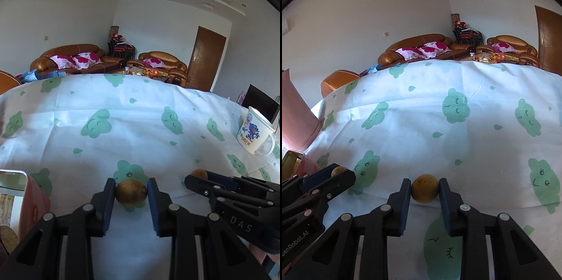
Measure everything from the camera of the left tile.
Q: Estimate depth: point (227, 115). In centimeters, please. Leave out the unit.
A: 31.5
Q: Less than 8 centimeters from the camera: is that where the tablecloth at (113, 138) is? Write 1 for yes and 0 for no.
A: 0
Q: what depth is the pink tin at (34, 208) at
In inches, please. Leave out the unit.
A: 2.8
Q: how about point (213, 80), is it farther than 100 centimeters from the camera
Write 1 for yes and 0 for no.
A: 1
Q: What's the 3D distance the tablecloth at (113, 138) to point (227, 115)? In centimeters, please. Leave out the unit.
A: 31.7
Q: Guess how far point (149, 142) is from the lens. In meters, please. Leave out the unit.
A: 0.207
